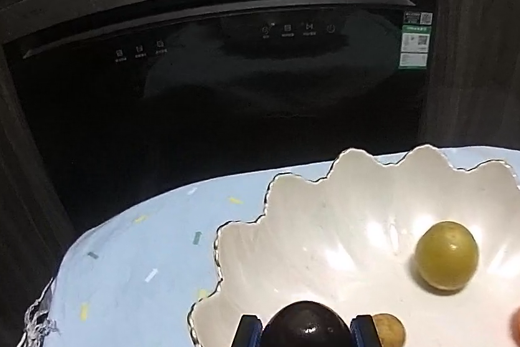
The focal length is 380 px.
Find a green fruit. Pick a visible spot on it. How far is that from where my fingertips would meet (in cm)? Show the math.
Where the fingertips would meet: pixel (304, 328), depth: about 13.1 cm
Green fruit: pixel (446, 253), depth: about 24.2 cm
Ahead = object depth - fingertip depth = 24.2 - 13.1 = 11.1 cm
Right of the fingertips: about 9.5 cm
Down from the fingertips: about -1.8 cm
Straight-line distance = sqrt(ahead^2 + right^2 + down^2) = sqrt(11.1^2 + 9.5^2 + (-1.8)^2) = 14.7 cm
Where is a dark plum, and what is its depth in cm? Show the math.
Location: (304, 343)
Opposite edges: (260, 342), (352, 342)
Size in the image = 352 - 260 = 92 px
Real size: about 2.7 cm
Depth = focal length * real size / size in the image = 380 * 2.7 / 92 = 11.2 cm
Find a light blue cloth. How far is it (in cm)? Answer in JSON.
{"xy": [128, 284], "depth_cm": 27.7}
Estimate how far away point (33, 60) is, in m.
0.372
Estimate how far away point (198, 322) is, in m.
0.177
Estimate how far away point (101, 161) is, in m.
0.502
